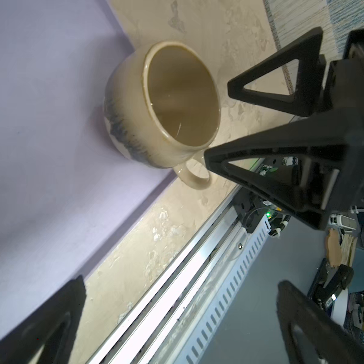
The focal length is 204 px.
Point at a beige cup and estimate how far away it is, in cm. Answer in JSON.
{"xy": [176, 103], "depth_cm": 21.1}
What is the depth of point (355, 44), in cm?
14.1
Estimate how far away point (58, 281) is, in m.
0.177
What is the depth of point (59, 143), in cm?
18.5
